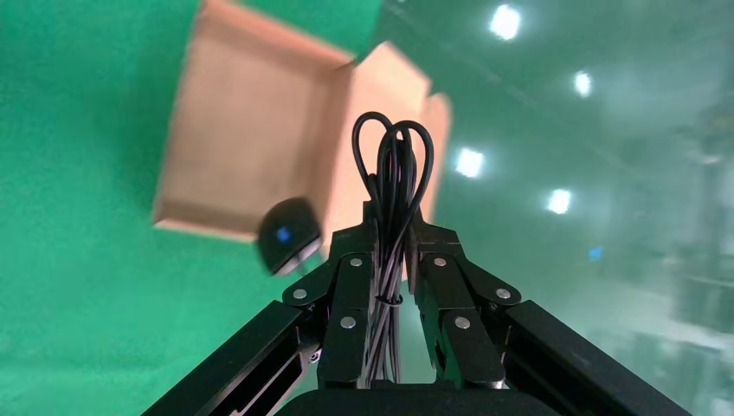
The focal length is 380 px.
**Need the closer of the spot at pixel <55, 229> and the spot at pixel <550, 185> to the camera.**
the spot at pixel <55, 229>

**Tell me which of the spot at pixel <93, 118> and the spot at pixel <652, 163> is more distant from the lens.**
the spot at pixel <652, 163>

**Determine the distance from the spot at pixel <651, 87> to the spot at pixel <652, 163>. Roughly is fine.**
7 inches

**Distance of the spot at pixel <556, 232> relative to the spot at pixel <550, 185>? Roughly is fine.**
4 inches

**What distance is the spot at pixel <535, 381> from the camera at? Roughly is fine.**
3 inches

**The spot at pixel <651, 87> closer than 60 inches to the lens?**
yes

